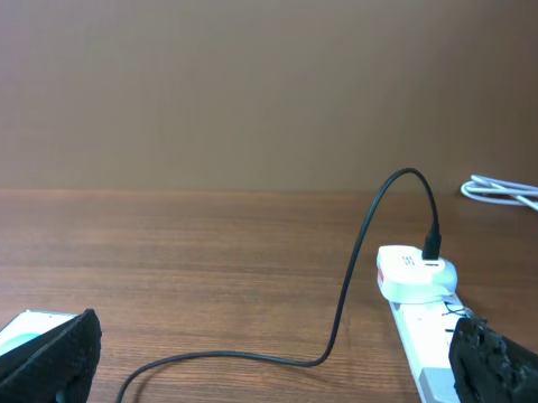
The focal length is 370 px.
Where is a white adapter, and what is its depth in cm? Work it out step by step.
Pixel: (416, 280)
Edges: (378, 274), (455, 274)
Size in the image = 455 − 378 = 77 px
Physical size ≈ 7.1 cm
Distance from the camera = focal length × physical size / size in the image = 370 × 7.1 / 77 = 34.1 cm
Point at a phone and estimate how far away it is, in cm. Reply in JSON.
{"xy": [31, 322], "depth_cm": 34.6}
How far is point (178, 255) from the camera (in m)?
0.463
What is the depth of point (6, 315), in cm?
36.6
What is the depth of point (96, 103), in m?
0.593
